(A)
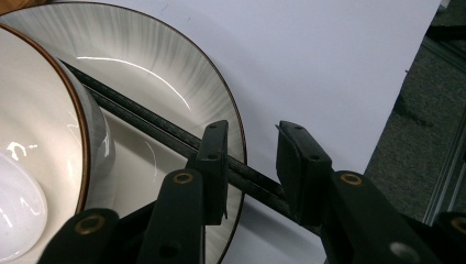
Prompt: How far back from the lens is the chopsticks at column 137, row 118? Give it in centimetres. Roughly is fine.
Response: 10

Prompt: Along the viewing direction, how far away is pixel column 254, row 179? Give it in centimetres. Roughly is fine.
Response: 10

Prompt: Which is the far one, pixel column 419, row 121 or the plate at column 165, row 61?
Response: pixel column 419, row 121

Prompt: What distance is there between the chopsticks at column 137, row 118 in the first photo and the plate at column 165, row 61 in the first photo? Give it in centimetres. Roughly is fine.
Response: 5

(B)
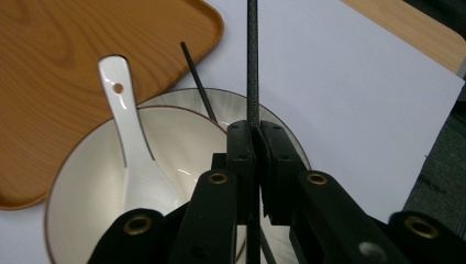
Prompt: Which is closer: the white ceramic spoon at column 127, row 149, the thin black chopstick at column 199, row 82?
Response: white ceramic spoon

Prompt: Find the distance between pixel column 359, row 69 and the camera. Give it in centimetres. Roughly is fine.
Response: 26

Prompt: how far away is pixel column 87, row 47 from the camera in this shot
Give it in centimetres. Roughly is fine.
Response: 24

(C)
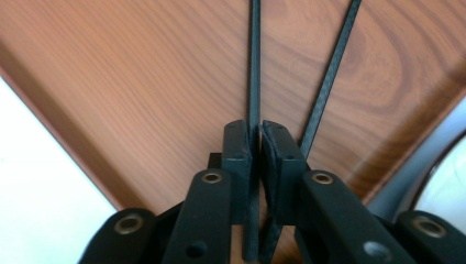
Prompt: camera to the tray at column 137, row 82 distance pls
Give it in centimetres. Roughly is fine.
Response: 12

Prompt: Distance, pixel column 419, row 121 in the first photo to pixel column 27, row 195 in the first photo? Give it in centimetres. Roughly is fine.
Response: 109

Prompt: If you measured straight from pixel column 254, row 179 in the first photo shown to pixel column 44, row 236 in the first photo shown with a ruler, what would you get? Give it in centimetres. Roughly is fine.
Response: 10

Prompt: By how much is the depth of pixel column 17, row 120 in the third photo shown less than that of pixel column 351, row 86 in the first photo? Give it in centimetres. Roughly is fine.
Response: 5

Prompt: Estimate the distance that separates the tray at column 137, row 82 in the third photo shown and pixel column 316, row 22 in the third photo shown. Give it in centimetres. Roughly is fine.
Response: 10

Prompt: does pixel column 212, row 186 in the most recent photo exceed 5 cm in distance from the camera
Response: Yes

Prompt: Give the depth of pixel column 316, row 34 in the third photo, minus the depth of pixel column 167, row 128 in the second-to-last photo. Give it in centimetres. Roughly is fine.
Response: -4

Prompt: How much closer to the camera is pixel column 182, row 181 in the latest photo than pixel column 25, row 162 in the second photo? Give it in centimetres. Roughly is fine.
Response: 9

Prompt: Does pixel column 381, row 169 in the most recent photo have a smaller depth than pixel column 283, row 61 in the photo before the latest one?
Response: Yes

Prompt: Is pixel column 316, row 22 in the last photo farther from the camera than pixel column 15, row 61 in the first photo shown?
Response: Yes

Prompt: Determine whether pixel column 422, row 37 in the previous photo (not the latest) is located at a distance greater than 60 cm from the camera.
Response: No

